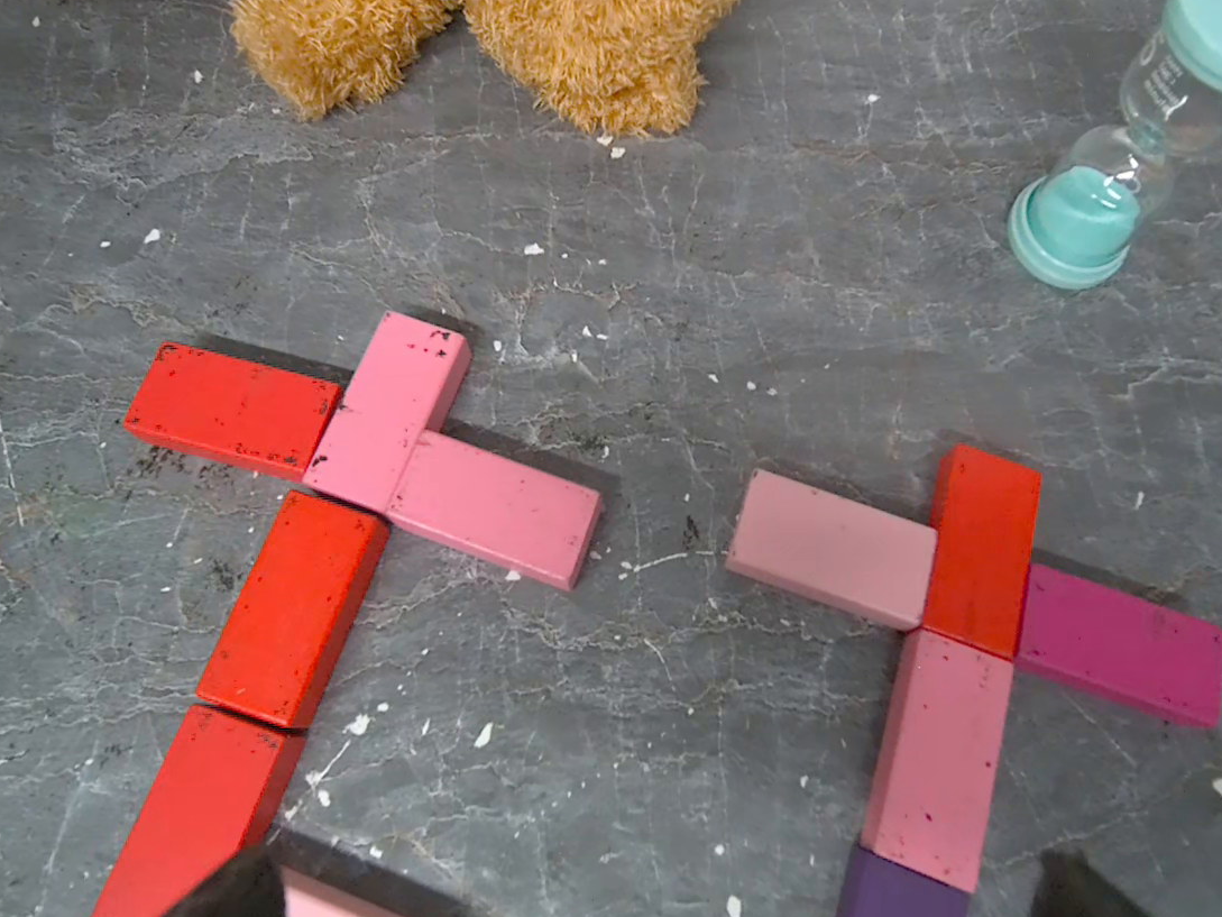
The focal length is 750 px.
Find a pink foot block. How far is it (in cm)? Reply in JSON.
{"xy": [846, 555], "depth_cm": 23.2}
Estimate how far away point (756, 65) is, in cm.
30.9
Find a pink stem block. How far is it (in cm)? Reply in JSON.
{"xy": [479, 503], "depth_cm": 23.2}
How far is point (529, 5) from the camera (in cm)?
25.3
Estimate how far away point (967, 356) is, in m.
0.271
